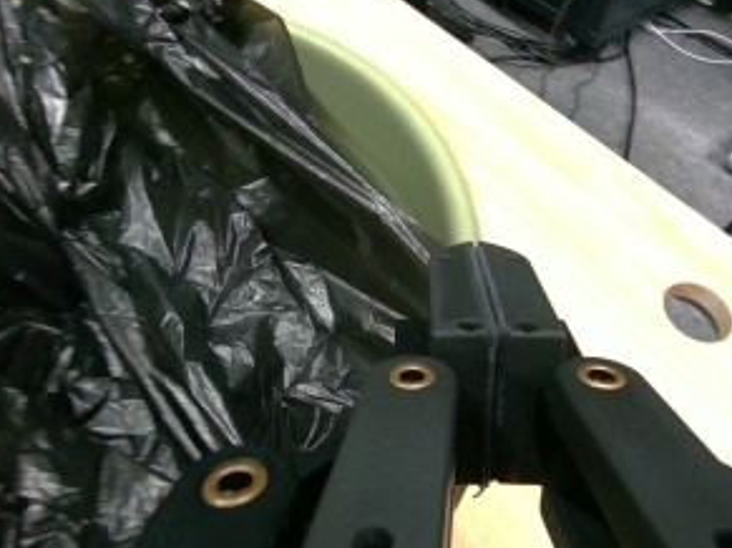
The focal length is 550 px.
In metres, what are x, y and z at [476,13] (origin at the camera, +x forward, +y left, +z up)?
(1.614, -0.336, 0.789)

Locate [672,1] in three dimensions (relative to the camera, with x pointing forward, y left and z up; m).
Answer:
(1.680, -1.006, 0.897)

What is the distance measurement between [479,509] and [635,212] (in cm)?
26.4

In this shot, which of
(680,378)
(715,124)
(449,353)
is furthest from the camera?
(715,124)

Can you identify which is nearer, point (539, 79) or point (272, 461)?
point (272, 461)

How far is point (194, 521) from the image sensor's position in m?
0.06

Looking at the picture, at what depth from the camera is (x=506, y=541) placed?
27.5 cm

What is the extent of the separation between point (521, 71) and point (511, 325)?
165.4 centimetres

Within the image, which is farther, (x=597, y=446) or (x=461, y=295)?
(x=461, y=295)

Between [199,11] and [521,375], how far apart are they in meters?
0.17

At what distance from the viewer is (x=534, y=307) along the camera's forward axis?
0.09 meters

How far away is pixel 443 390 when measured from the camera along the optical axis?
70 mm

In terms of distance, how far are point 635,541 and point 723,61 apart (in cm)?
208.0

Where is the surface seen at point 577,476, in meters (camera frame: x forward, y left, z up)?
(0.070, -0.028, -0.027)

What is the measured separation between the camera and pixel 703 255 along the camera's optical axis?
1.278 feet

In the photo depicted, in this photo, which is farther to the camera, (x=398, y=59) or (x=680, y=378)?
(x=398, y=59)

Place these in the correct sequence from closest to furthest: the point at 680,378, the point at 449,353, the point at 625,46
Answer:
the point at 449,353
the point at 680,378
the point at 625,46

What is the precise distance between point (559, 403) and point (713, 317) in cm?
36.0

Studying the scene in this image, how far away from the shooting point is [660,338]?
346 millimetres

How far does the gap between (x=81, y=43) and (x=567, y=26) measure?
161.7cm

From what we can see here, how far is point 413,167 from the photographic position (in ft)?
0.55

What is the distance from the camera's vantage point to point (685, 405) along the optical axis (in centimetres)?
31.9

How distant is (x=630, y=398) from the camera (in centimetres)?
6.5
